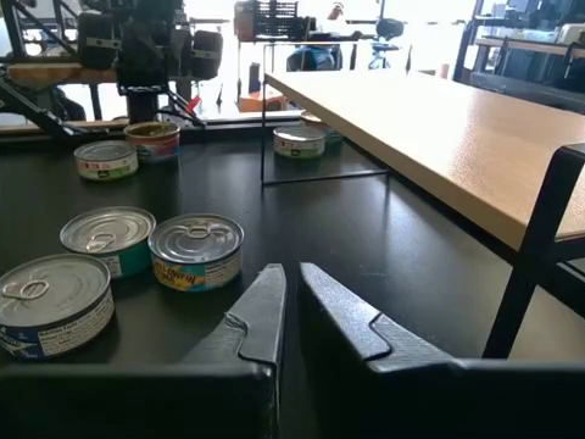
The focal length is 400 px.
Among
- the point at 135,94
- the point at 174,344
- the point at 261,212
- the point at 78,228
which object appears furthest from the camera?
the point at 135,94

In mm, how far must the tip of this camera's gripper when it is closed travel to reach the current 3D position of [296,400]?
166

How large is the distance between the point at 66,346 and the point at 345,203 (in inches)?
13.41

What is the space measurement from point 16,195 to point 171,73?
0.26 m

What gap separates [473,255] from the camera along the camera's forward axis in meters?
0.40

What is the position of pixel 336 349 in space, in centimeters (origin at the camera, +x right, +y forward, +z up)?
(0.8, 7.2, -2.3)

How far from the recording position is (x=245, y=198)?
497mm

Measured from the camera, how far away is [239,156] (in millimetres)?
637

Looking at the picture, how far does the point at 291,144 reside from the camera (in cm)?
62.9

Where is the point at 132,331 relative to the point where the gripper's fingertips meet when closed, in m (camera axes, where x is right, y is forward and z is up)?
(-0.119, 0.171, -0.063)

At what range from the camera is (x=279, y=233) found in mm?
421

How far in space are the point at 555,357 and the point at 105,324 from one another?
1.065ft

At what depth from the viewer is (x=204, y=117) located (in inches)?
29.96

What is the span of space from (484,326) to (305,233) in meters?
0.18

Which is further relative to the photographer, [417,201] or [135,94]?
[135,94]

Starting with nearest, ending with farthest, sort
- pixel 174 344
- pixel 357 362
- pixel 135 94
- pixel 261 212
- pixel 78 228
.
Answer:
pixel 357 362, pixel 174 344, pixel 78 228, pixel 261 212, pixel 135 94

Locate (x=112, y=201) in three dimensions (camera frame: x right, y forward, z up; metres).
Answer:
(-0.225, 0.477, 0.022)

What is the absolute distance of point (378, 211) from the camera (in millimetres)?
474

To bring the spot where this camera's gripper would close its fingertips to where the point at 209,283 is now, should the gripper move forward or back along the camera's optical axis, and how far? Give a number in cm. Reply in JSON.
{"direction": "forward", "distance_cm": 21.7}

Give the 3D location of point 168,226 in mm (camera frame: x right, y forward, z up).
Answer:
(-112, 349, -6)

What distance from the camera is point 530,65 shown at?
10.940 ft

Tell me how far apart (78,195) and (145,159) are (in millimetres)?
132

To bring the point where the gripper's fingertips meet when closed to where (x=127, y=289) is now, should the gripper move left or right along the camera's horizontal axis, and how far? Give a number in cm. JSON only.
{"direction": "left", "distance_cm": 14.1}

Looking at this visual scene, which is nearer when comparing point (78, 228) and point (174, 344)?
point (174, 344)

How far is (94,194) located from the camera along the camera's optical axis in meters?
0.49

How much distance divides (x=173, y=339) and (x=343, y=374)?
236 mm
